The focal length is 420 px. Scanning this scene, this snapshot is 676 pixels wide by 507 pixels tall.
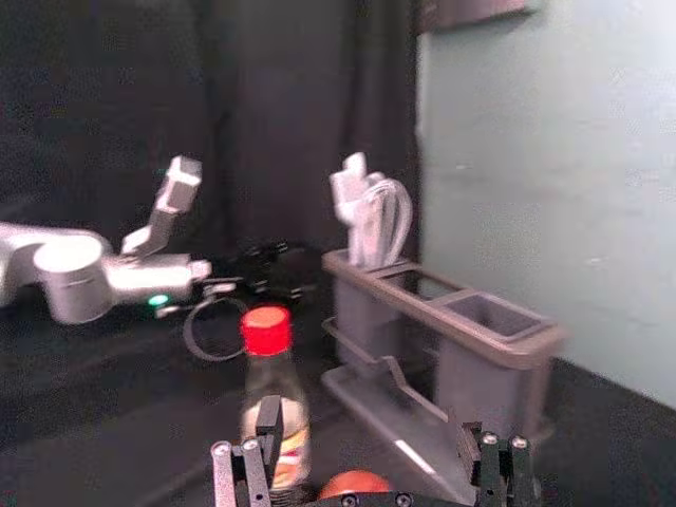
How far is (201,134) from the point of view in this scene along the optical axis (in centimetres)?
83.3

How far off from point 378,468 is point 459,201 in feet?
2.374

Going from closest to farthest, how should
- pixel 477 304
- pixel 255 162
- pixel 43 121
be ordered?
pixel 477 304, pixel 43 121, pixel 255 162

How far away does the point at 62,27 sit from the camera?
0.687 m

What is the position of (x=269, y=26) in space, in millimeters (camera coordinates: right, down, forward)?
(-138, -466, 845)

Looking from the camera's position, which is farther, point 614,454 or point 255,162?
point 255,162

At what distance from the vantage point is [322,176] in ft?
3.295

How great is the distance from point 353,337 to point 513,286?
1.975 feet

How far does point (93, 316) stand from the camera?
456mm

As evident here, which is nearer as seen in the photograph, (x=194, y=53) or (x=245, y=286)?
(x=245, y=286)

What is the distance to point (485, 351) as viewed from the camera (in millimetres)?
271

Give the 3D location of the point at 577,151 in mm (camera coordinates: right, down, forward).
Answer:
(430, -185, 740)

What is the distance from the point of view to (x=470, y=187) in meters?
0.941

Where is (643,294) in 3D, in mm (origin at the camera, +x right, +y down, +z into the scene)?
(523, 68, 703)

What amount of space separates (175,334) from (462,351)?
438 mm

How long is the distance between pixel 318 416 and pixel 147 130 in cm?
64.2

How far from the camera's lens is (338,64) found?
3.049 ft

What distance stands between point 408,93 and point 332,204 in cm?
31.8

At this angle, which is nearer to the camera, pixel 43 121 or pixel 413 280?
pixel 413 280

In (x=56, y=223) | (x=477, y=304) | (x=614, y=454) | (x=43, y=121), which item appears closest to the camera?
(x=477, y=304)

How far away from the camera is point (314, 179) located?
998mm

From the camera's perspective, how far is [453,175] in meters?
0.970

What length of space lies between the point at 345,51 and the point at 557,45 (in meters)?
0.428
